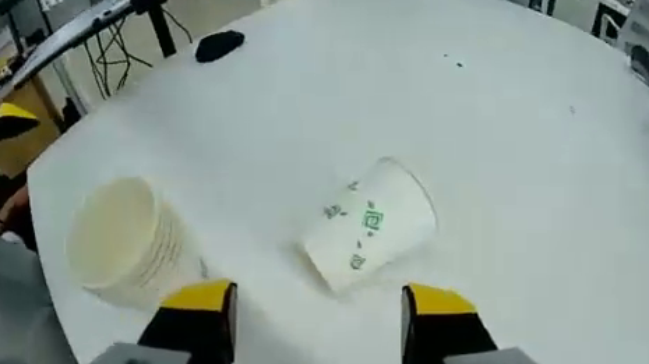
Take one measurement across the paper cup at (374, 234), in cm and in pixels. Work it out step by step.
True size ≈ 5.7 cm
Opposite edges: (343, 189), (391, 260)
Apparent size = √((391 - 343)² + (260 - 189)²) = 86 px
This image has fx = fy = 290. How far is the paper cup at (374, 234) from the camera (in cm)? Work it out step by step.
Distance from the camera = focal length × true size / apparent size = 290 × 5.7 / 86 = 19.2 cm
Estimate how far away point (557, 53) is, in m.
0.460
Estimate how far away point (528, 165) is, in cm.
26.2
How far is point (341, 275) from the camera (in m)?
0.169
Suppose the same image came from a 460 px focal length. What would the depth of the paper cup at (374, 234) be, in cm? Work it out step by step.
Distance from the camera = focal length × true size / apparent size = 460 × 5.7 / 86 = 30.5 cm
